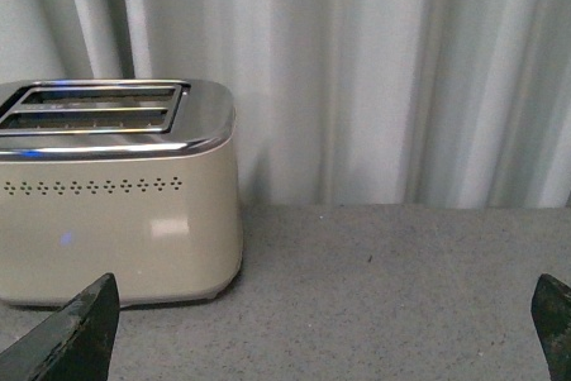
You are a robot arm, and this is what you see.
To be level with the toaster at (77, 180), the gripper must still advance 26.8 centimetres.
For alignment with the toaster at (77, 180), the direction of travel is left.
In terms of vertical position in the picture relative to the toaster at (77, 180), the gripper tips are further down.
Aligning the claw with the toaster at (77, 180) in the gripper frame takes 16.5 centimetres left and 13.5 centimetres down.
